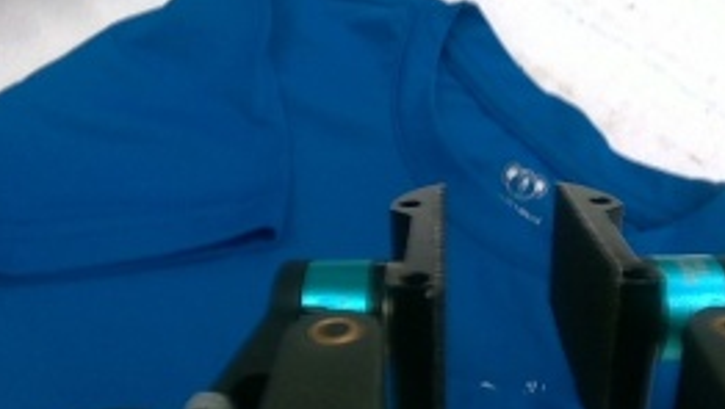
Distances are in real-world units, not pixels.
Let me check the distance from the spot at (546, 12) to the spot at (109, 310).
Just about 200 mm.
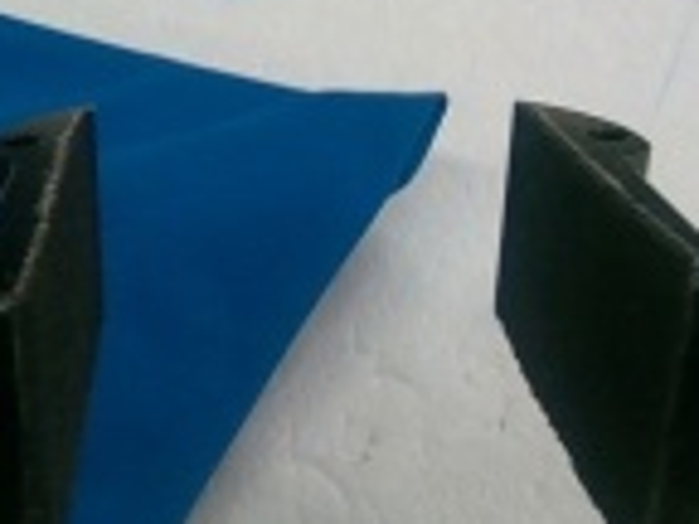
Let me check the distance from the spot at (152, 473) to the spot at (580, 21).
Just about 120 mm.
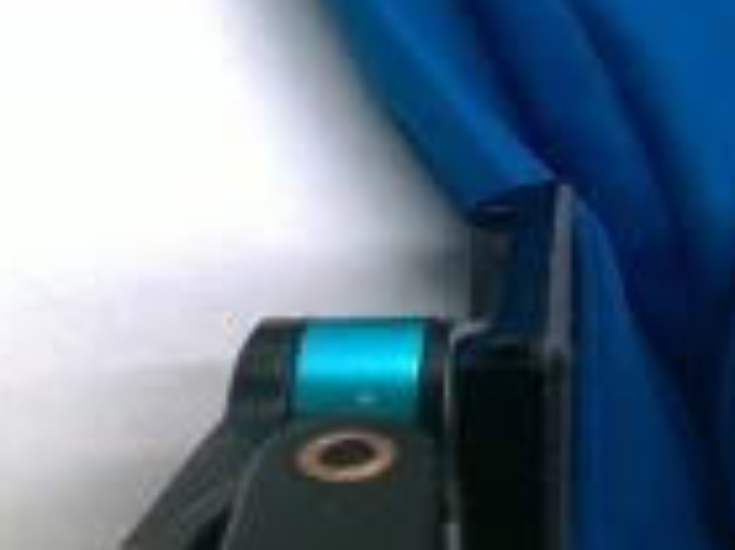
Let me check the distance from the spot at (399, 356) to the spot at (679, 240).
Just about 43 mm.
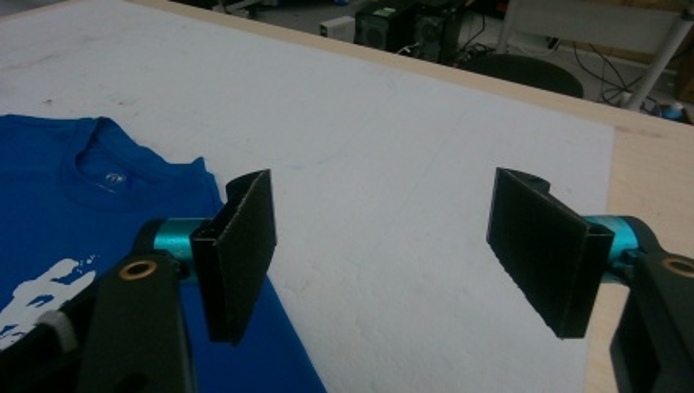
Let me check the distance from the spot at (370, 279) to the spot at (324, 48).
Just about 341 mm.
